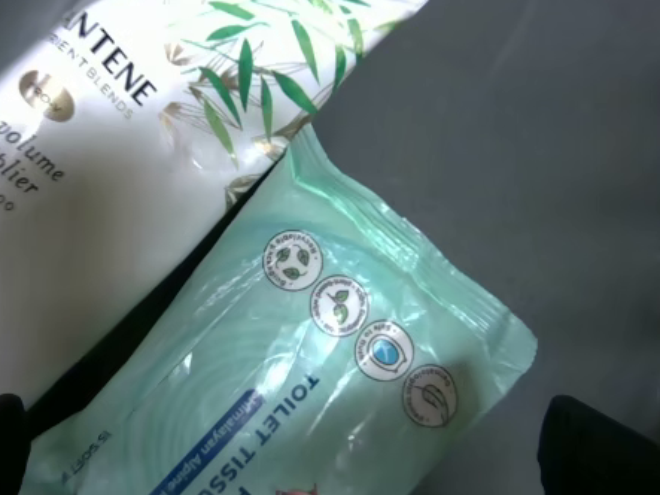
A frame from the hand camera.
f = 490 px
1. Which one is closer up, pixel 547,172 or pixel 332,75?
pixel 332,75
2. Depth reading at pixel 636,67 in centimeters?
roughly 14.9 cm
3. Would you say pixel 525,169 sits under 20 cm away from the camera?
yes
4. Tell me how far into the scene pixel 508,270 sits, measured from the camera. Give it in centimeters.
roughly 14.0 cm
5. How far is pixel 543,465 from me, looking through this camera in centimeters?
roughly 9.0 cm
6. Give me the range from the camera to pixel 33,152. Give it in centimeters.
roughly 9.2 cm
